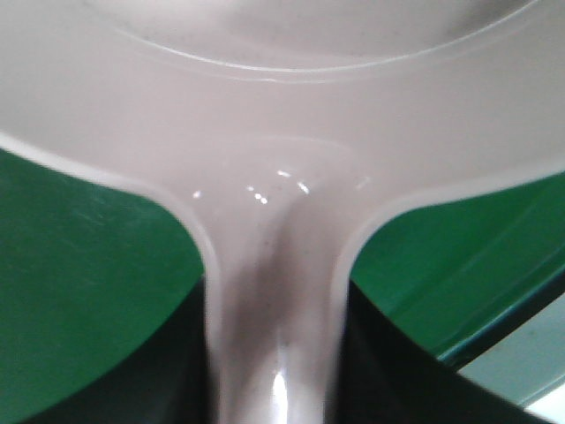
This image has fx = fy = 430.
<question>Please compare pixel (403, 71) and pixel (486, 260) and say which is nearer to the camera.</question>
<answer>Pixel (403, 71).</answer>
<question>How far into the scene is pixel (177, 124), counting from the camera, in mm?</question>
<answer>118 mm.</answer>
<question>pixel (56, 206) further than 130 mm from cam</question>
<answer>Yes.</answer>
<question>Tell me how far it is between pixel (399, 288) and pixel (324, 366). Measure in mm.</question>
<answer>97 mm.</answer>
